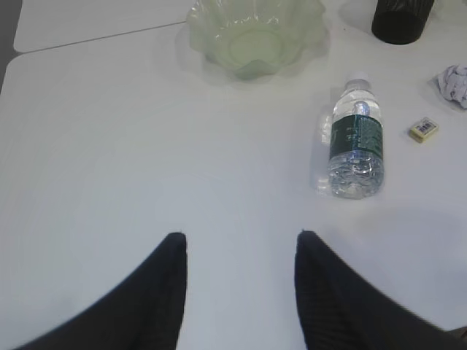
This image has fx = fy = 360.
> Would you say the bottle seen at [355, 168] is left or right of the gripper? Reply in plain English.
Relative to my fingers, the bottle seen at [355, 168] is on my right.
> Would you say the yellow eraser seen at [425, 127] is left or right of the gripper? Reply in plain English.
Relative to my fingers, the yellow eraser seen at [425, 127] is on my right.
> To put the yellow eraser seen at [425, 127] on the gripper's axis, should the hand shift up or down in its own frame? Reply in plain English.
In the tool frame, pointing straight at the yellow eraser seen at [425, 127] requires the gripper to move down.
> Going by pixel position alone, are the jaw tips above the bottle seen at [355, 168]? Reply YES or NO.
NO.
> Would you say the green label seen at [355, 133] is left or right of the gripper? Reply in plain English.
Relative to my fingers, the green label seen at [355, 133] is on my right.
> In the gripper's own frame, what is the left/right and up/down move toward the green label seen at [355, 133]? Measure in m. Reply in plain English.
To center the green label seen at [355, 133] on the tool axis, the gripper moves 0.135 meters to the right and 0.043 meters down.
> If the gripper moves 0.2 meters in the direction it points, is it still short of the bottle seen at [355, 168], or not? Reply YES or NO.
YES
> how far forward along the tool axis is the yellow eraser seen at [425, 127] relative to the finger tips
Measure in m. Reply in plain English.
Only counting the approach direction, the yellow eraser seen at [425, 127] is forward of the fingertip plane by 0.350 meters.
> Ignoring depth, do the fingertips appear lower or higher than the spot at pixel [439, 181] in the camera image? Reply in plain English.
The fingertips are lower in the camera image.
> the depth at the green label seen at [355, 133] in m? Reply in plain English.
The depth at the green label seen at [355, 133] is 0.411 meters.
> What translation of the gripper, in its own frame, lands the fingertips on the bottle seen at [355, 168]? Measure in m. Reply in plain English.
The TCP reaches the bottle seen at [355, 168] after a tool-frame translation of 0.130 meters to the right, 0.074 meters down and 0.266 meters forward.
